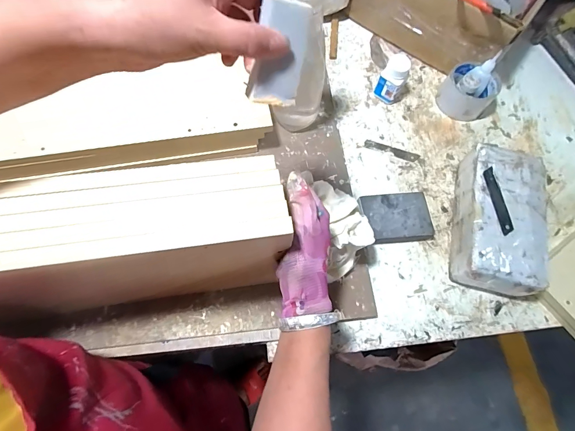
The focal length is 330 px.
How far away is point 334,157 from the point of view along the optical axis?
0.533 meters

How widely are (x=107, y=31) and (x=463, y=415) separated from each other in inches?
58.56

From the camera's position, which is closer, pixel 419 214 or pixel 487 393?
pixel 419 214

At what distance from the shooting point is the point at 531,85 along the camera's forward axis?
63.9 centimetres

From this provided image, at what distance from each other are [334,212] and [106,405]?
29.7 cm

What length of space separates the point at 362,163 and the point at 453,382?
3.589 ft

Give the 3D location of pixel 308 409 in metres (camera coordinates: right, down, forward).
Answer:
(0.017, 0.156, 0.269)

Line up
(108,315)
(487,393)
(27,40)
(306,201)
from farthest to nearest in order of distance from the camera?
(487,393), (108,315), (306,201), (27,40)

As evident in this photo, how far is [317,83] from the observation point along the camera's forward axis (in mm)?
467

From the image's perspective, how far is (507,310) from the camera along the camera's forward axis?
469 mm

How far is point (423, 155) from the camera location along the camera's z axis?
1.847ft

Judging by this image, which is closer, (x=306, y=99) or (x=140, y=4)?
(x=140, y=4)

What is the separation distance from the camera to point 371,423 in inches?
46.56

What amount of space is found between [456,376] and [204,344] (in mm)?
1180

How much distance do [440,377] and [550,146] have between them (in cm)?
97.0

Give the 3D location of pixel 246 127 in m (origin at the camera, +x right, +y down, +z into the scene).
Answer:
(-0.059, -0.126, 0.479)

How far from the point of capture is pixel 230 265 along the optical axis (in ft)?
1.136

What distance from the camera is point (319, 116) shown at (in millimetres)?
563

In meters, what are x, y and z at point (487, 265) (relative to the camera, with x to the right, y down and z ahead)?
(0.254, 0.063, 0.426)

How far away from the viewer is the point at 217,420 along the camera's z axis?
542 millimetres

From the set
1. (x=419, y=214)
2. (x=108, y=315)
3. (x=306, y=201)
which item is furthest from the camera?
(x=419, y=214)

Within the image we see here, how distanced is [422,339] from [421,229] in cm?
15.2

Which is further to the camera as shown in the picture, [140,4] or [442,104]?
[442,104]
